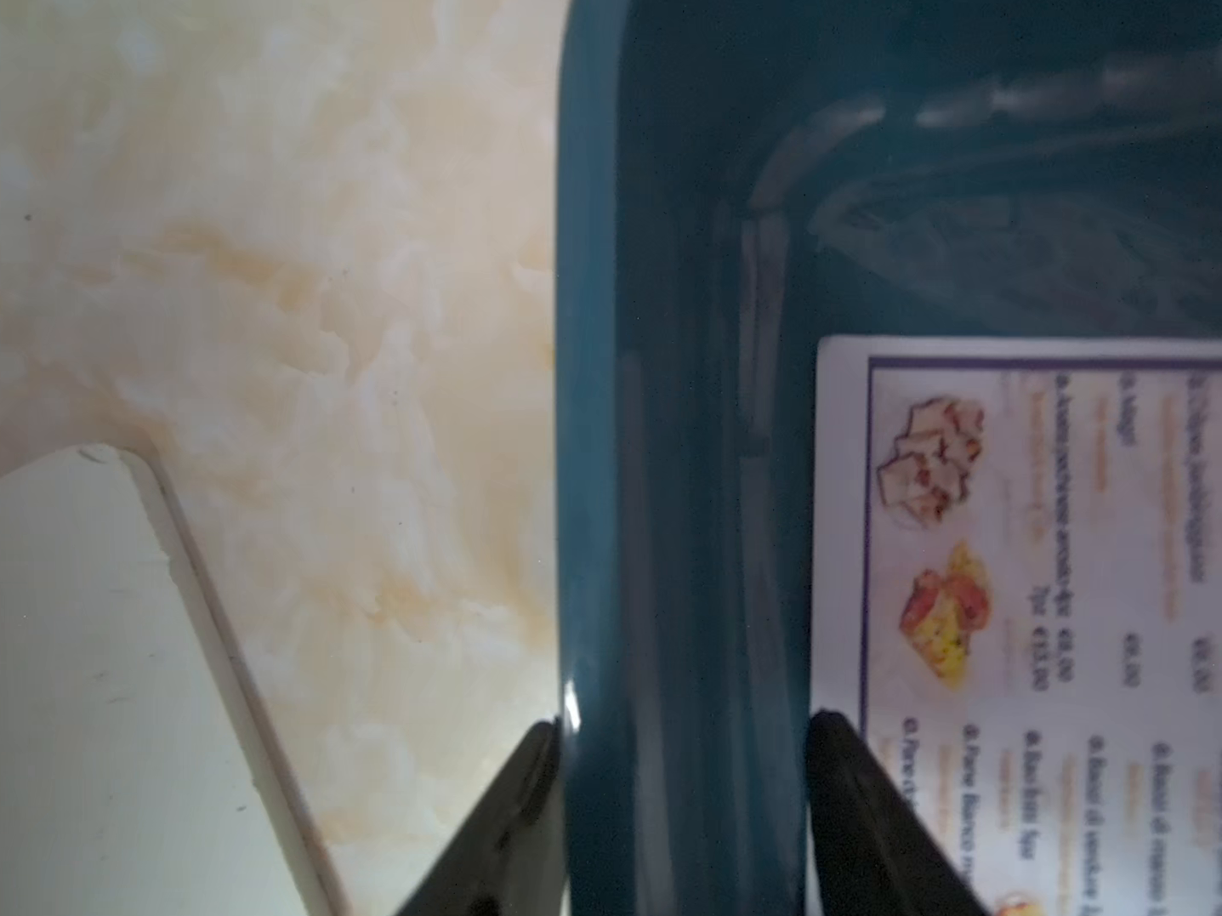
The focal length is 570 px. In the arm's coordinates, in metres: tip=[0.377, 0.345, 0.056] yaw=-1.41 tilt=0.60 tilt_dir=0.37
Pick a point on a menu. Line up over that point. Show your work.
Menu: at (1217, 597)
Where the gripper would land: (715, 678)
Offset right in the picture: about 0.098 m
Offset up in the picture: about 0.023 m
Picture right, in the arm's axes = (cos(yaw), sin(yaw)) = (cos(-1.41), sin(-1.41)) = (0.160, -0.987)
Picture up, in the arm's axes = (-sin(yaw), cos(yaw)) = (0.987, 0.160)
Move = offset right * picture right + offset up * picture up = 0.098 * (0.160, -0.987) + 0.023 * (0.987, 0.160) = (0.038, -0.093) m
Goal = tip + move = (0.377, 0.345) + (0.038, -0.093) = (0.415, 0.252) m
Length of the move = sqrt(0.038^2 + (-0.093)^2) = 0.100 m
Already lined up (within 0.02 m)? 0.100 >= 0.02, so no
